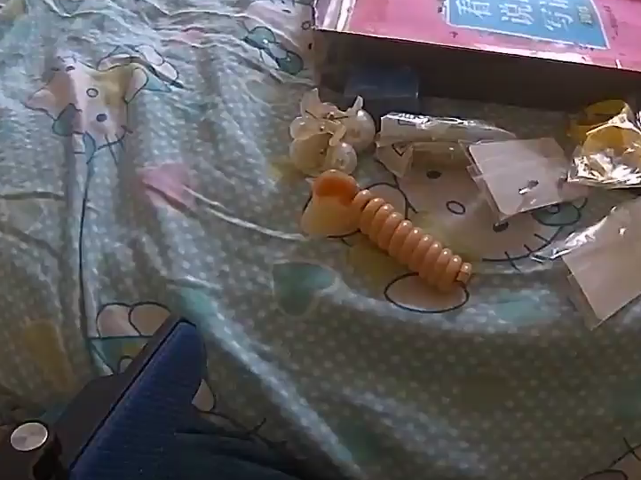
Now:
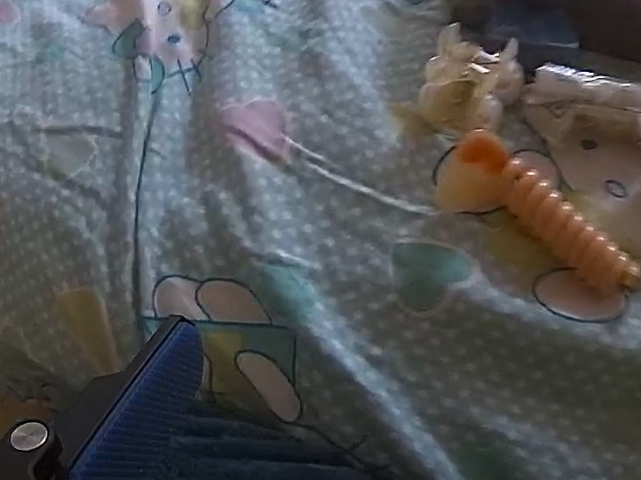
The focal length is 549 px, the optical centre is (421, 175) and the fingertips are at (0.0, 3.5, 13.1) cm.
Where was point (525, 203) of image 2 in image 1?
[371, 225]
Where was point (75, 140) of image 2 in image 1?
[27, 203]
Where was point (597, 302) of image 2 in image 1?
[439, 298]
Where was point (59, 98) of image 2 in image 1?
[12, 170]
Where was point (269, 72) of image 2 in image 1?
[176, 140]
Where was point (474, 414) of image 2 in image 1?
[346, 393]
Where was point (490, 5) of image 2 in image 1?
[351, 69]
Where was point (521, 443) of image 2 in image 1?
[387, 414]
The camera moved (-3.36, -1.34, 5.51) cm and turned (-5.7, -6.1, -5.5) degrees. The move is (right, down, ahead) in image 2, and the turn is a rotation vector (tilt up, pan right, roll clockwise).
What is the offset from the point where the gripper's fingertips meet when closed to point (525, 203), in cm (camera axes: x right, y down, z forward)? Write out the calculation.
Same point in image 1: (371, 225)
Lens distortion: small
Without the rotation = (371, 225) rotated by (5.7, 6.1, 5.5) degrees = (428, 168)
Parallax in x = 428 - 525 = -97 px
Pixels from centre = 428 - 421 = 7 px
Depth = (focal length * move right - pixels from centre * move ahead) / parallax = (549 * (-3.36) - 7 * 5.51) / (-97) = (-1844.64 - 38.57) / (-97) = -1883.21 / (-97) = 19.4 cm
Right of the camera = (x - centre x) * depth / focal length = (525 - 421) * 19.4 / 549 = 3.7 cm
Down from the camera = (y - centre y) * depth / focal length = (203 - 175) * 19.4 / 549 = 1.0 cm
Offset = (right, down, depth) - fingertips = (3.7, 1.0, 19.4) - (0.0, 3.5, 13.1) = (3.7, -2.5, 6.3) cm
Between the fingers? no
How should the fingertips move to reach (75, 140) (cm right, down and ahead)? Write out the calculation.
Same point in image 1: (27, 203)
Lens distortion: too large to triangulate
Depth ~ 20.6 cm
Right of the camera ~ -15.3 cm
Down from the camera ~ -1.5 cm
Offset = (right, down, depth) - fingertips = (-15.3, -1.5, 20.6) - (0.0, 3.5, 13.1) = (-15.3, -5.0, 7.5) cm
Between the fingers? no
